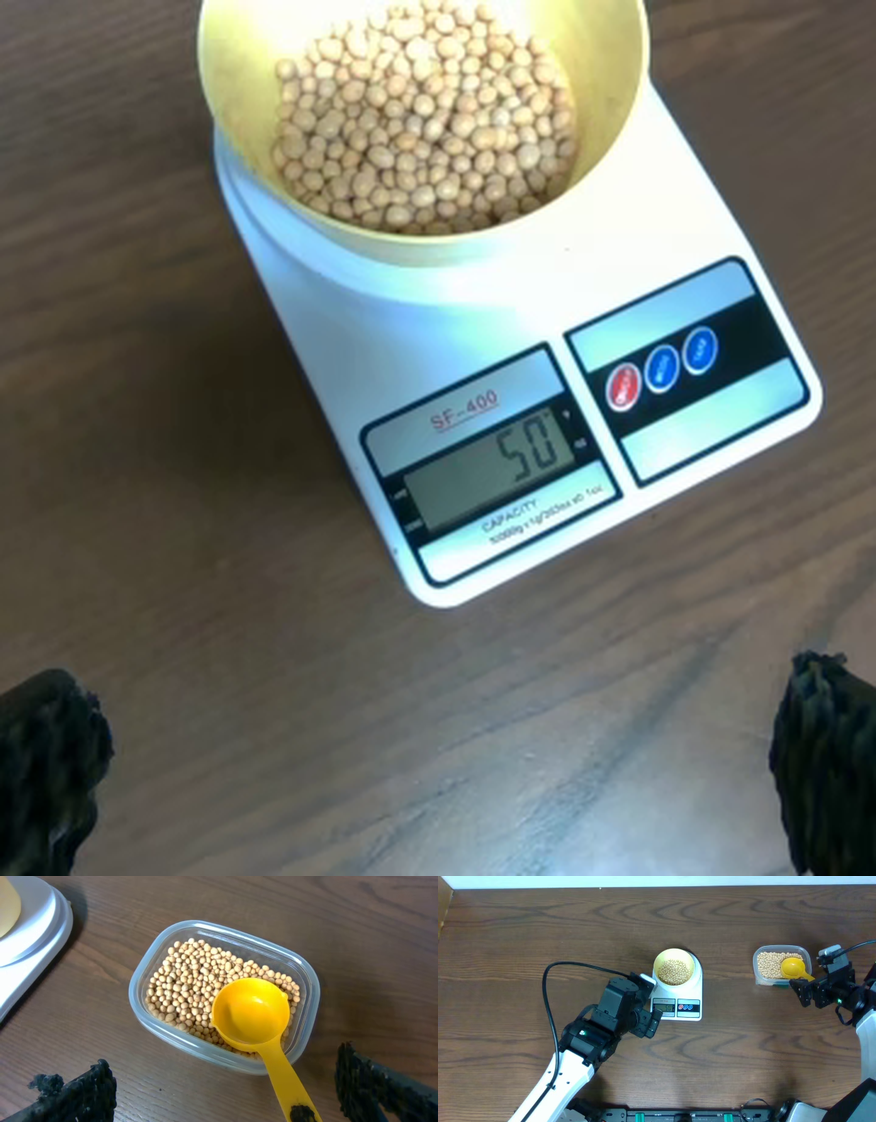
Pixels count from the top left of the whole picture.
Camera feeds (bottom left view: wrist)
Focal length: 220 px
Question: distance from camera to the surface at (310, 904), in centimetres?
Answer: Roughly 32.5 centimetres from the viewpoint.

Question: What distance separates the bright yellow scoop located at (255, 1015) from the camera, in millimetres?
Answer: It's roughly 213 millimetres from the lens.

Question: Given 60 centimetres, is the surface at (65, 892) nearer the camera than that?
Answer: Yep.

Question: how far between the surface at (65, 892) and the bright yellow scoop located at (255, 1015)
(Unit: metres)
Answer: Just about 0.344 metres.

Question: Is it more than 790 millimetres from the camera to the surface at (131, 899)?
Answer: Nope.

